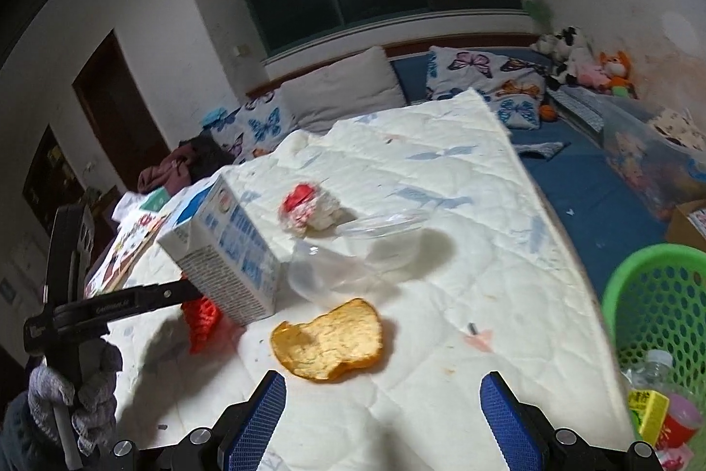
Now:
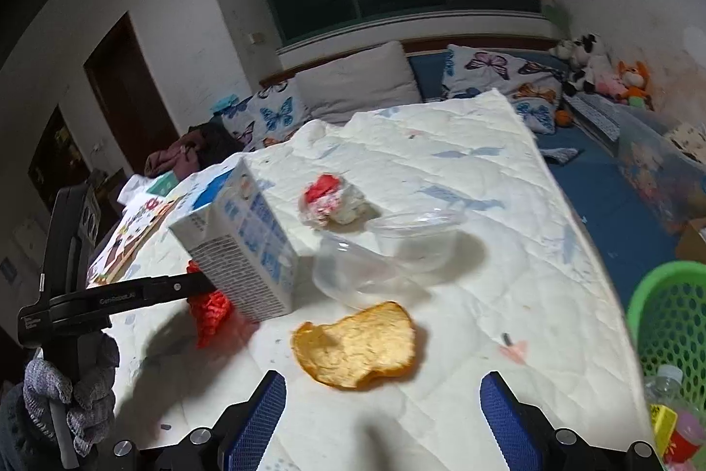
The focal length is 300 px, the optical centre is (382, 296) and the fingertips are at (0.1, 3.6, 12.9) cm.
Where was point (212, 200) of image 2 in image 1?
[193, 214]
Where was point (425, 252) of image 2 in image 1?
[395, 251]
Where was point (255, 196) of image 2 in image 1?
[234, 208]
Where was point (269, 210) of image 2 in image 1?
[249, 221]
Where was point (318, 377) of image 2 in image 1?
[295, 371]
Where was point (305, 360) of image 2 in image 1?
[282, 356]
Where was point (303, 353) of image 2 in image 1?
[280, 350]
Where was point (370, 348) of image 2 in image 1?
[343, 343]
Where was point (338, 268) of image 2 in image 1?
[314, 271]
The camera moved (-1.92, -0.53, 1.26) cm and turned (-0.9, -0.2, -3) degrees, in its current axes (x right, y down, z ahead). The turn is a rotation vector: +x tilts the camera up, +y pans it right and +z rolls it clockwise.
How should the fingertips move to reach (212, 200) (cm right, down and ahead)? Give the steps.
Match in image 1: (193, 214)
Lens distortion: too large to triangulate
Depth: about 14.1 cm
Right of the camera: about -9.5 cm
Down from the camera: about -5.3 cm
From the fingertips = (right, down, depth) - fingertips = (-9.5, -5.3, 14.1) - (0.1, 3.6, 12.9) = (-9.6, -8.9, 1.2) cm
Between the fingers? no
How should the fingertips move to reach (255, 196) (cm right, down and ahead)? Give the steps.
Match in image 1: (234, 208)
Lens distortion: too large to triangulate
Depth: about 18.9 cm
Right of the camera: about -8.9 cm
Down from the camera: about -7.0 cm
From the fingertips = (right, down, depth) - fingertips = (-8.9, -7.0, 18.9) - (0.1, 3.6, 12.9) = (-9.0, -10.6, 6.0) cm
Between the fingers? no
